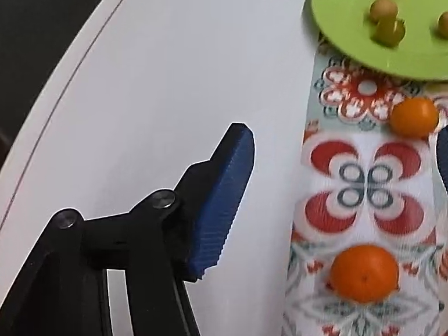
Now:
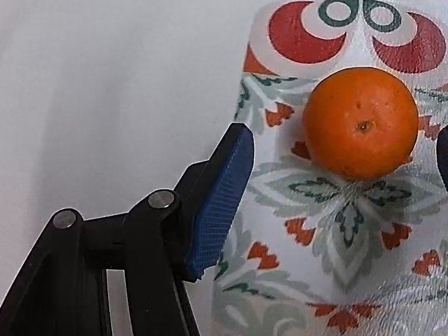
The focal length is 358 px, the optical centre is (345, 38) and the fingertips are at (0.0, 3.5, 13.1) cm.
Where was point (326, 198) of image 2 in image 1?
[347, 313]
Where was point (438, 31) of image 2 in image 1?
[419, 205]
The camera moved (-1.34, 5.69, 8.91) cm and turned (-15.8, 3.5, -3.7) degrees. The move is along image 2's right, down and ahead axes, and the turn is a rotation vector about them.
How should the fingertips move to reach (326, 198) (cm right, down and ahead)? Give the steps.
Match in image 1: (347, 313)
Lens distortion: too large to triangulate
Depth by eye ≈ 12.7 cm
Right of the camera ≈ -0.7 cm
Down from the camera ≈ 6.1 cm
Offset = (right, down, depth) − fingertips = (-0.7, 6.1, 12.7) − (0.0, 3.5, 13.1) = (-0.7, 2.6, -0.4) cm
Would closing now pinch that exact spot? no
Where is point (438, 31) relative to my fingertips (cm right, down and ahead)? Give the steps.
Match in image 1: (419, 205)
Lens distortion: too large to triangulate
Depth by eye ≈ 17.1 cm
Right of the camera ≈ 4.6 cm
Down from the camera ≈ -0.3 cm
Offset = (right, down, depth) − fingertips = (4.6, -0.3, 17.1) − (0.0, 3.5, 13.1) = (4.6, -3.8, 4.0) cm
Would closing now pinch that exact spot? no
